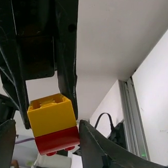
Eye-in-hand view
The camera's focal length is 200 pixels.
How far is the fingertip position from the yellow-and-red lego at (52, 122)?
~1 centimetre
